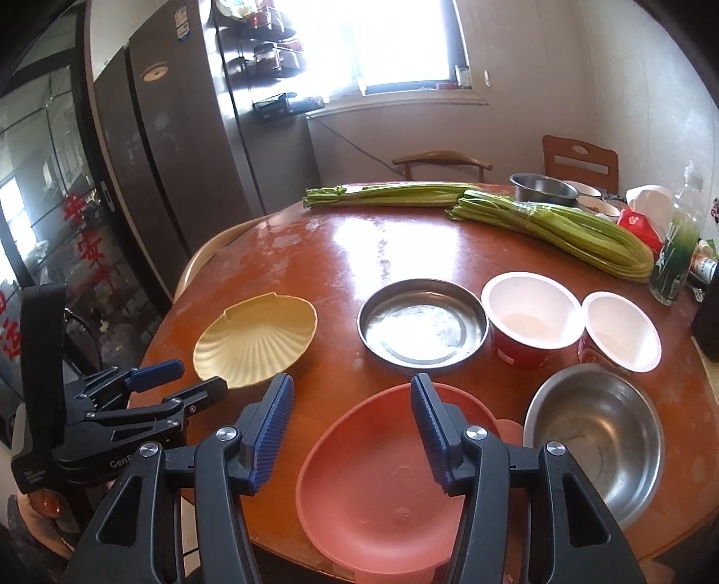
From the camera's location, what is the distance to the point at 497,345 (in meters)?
0.240

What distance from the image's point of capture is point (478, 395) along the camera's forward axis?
0.729 ft

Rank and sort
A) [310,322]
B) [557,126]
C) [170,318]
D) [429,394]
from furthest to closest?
[557,126], [170,318], [310,322], [429,394]

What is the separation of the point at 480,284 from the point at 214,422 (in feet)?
1.172

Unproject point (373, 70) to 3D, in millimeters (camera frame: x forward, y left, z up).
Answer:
(1046, -96, 1233)

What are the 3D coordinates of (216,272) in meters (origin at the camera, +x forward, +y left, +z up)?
(0.490, 0.270, 0.069)

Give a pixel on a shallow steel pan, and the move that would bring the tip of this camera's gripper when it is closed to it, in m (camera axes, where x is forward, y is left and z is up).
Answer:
[423, 325], offset (0.169, -0.074, 0.016)

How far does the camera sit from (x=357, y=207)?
2.004 feet

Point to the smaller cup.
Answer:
(622,330)

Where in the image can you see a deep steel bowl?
[593,435]

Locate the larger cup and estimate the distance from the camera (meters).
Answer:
(530, 309), 0.264 meters

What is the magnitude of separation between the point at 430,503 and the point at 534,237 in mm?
451

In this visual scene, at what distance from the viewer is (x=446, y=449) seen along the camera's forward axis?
0.072 m

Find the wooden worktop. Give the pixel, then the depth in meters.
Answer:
(350, 251), 0.456 meters

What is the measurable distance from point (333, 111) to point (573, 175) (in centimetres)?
119.1

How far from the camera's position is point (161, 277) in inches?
54.31

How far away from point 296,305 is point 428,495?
0.818 ft

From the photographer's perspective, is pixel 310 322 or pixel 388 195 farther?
pixel 388 195

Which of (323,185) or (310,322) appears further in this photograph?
(323,185)

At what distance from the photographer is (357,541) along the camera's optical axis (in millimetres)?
137

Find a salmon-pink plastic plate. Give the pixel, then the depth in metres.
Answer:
(382, 484), 0.175 metres

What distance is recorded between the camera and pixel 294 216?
640 mm

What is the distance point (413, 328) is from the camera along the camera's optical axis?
29.9 centimetres
